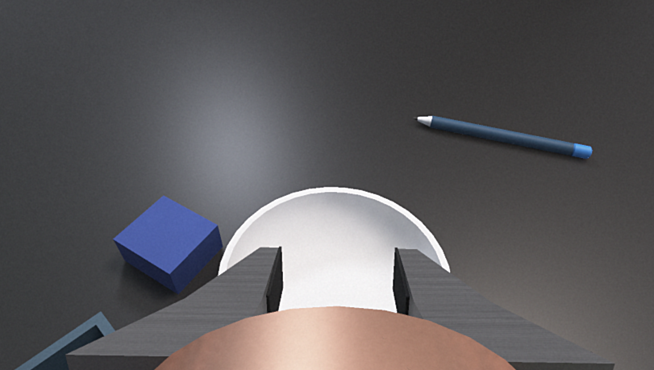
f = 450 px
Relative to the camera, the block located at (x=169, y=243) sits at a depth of 21.2 cm.
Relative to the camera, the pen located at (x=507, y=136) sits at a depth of 28.9 cm.
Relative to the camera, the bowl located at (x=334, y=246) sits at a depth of 22.9 cm.
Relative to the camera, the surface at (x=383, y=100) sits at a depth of 32.2 cm.
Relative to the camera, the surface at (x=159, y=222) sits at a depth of 22.0 cm.
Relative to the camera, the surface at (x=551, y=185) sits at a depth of 26.9 cm.
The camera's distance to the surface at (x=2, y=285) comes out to 21.5 cm.
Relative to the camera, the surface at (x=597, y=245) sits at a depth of 24.0 cm.
